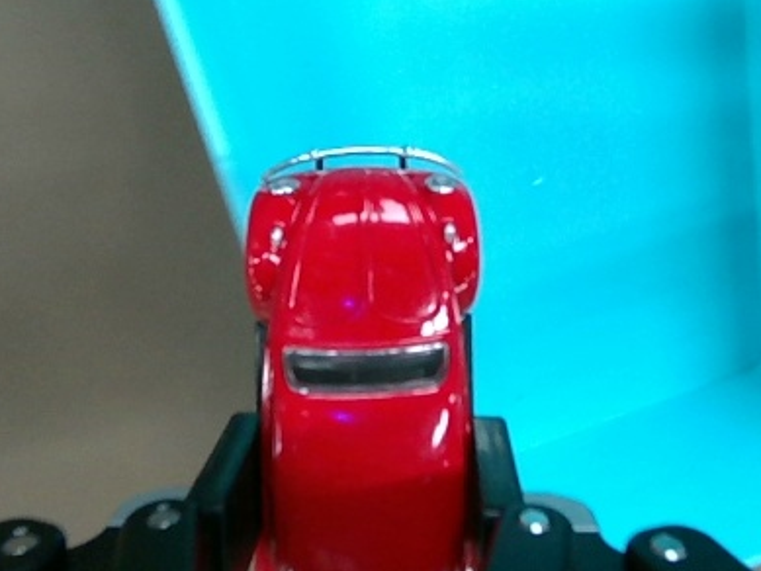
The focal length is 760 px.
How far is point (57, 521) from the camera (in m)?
0.351
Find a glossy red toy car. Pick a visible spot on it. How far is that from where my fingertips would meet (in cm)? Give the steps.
Where the fingertips would meet: pixel (371, 458), depth ≈ 16.4 cm
Glossy red toy car: pixel (362, 249), depth ≈ 13.2 cm
Ahead = object depth - fingertip depth = 13.2 - 16.4 = -3.2 cm
Right of the fingertips ≈ 0.1 cm
Down from the fingertips ≈ -4.8 cm
Total distance = √(ahead² + right² + down²) = √((-3.2)² + 0.1² + (-4.8)²) = 5.8 cm
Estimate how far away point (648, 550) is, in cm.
10.6
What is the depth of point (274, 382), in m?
0.129
